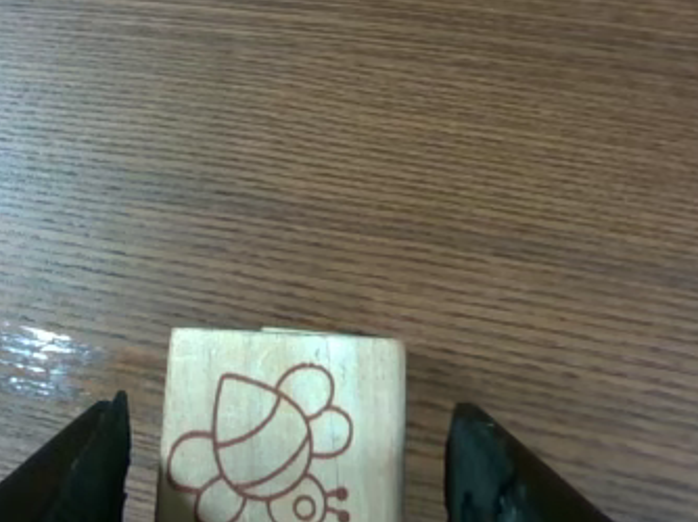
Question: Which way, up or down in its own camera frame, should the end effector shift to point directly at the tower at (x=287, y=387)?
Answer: up

